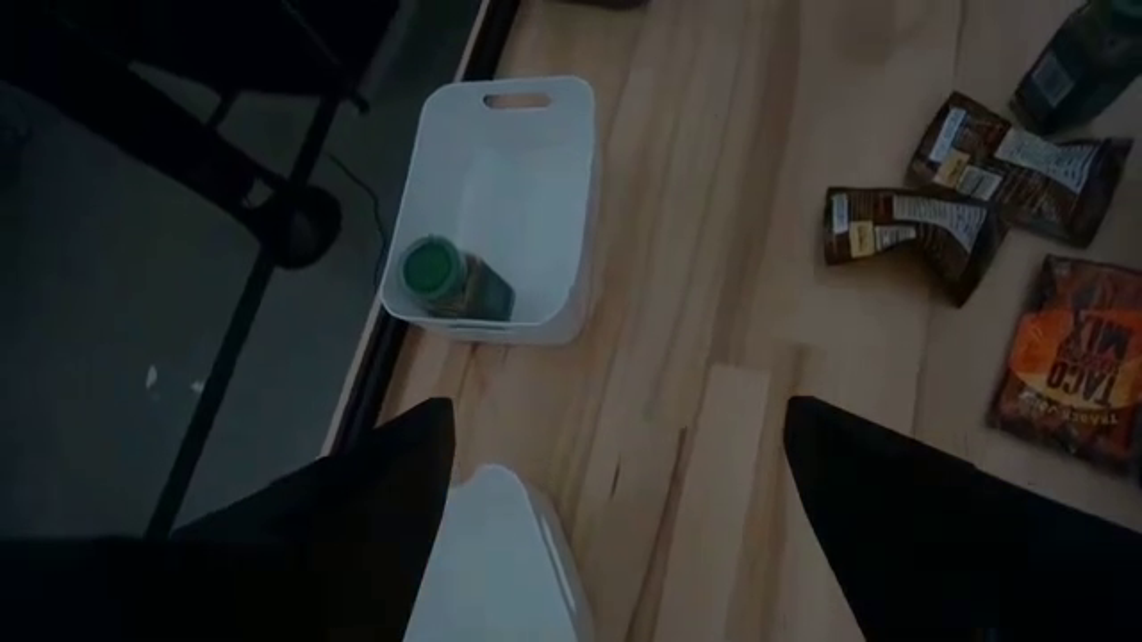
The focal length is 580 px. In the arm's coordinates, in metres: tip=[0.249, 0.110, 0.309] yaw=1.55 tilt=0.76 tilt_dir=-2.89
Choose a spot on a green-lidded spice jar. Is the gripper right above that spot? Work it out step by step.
Green-lidded spice jar: at (450, 279)
Going straight down, the gripper lands at: (707, 520)
Offset right in the picture ≈ -0.142 m
Offset up in the picture ≈ 0.140 m
Picture right, in the arm's axes = (cos(yaw), sin(yaw)) = (cos(1.55), sin(1.55)) = (0.021, 1.000)
Picture up, in the arm's axes = (-sin(yaw), cos(yaw)) = (-1.000, 0.021)
Move = offset right × picture right + offset up × picture up = -0.142 × (0.021, 1.000) + 0.140 × (-1.000, 0.021) = (-0.143, -0.139) m
Target = tip + move = (0.249, 0.110) + (-0.143, -0.139) = (0.106, -0.029) m
Distance to move = √((-0.143)² + (-0.139)²) = 0.199 m
Lined up (within 0.02 m)? 0.199 ≥ 0.02, so no
